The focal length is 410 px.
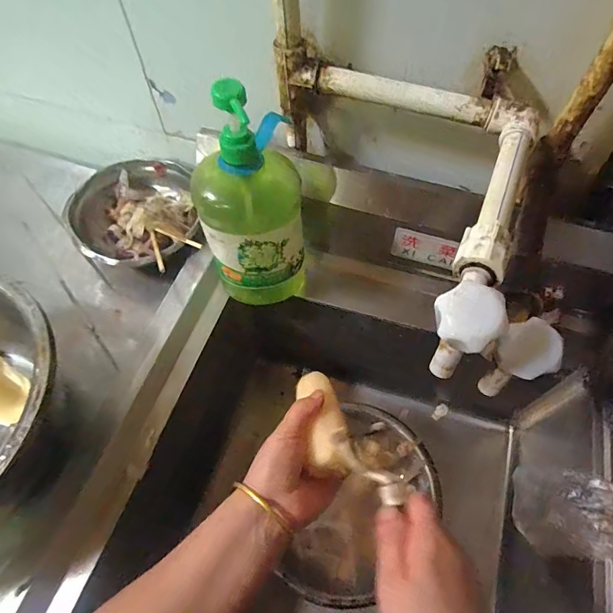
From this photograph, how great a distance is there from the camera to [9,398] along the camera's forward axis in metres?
0.477

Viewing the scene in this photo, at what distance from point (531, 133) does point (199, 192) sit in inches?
13.38

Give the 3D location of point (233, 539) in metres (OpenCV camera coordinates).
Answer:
(-0.056, 0.182, 0.308)

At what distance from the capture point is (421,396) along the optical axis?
0.731m

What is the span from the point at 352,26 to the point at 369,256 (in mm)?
289

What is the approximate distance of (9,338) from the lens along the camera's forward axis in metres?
0.609

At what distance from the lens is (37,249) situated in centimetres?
66.2

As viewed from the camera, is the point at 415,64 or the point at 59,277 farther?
the point at 59,277

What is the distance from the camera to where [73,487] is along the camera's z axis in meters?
0.447

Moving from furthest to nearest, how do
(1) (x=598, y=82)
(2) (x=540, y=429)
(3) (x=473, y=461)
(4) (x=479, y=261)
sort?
(3) (x=473, y=461)
(2) (x=540, y=429)
(1) (x=598, y=82)
(4) (x=479, y=261)

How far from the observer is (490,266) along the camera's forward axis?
1.011ft

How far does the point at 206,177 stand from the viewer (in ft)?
1.454

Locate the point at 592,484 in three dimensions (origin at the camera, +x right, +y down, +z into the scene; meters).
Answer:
(0.332, 0.207, 0.433)

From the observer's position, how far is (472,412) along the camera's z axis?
0.711 meters

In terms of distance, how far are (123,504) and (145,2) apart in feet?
1.887

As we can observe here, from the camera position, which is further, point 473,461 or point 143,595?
point 473,461

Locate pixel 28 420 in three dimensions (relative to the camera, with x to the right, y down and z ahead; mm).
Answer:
(-249, 104, 380)

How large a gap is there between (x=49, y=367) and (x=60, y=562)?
0.196m

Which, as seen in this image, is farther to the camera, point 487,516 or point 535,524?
point 487,516

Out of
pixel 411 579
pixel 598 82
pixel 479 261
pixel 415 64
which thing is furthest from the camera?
pixel 415 64

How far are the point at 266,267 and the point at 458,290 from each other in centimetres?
29.8

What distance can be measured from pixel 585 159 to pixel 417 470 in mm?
469

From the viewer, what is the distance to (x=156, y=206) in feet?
2.161
